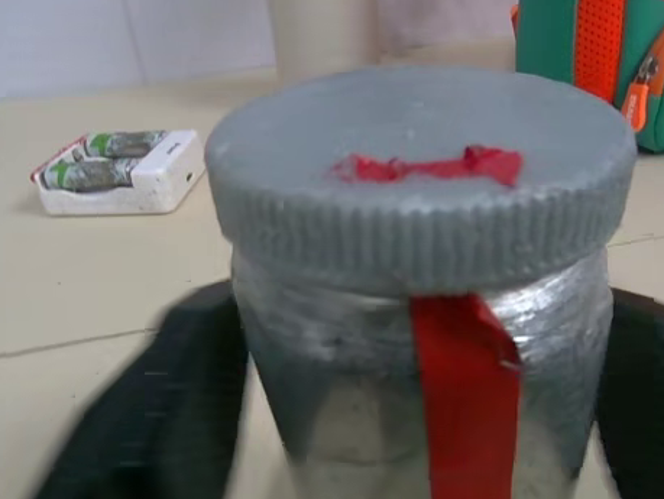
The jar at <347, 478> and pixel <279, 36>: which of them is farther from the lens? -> Pixel <279, 36>
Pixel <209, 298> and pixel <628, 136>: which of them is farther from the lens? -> Pixel <209, 298>
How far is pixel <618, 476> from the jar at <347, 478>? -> ~3.8 cm
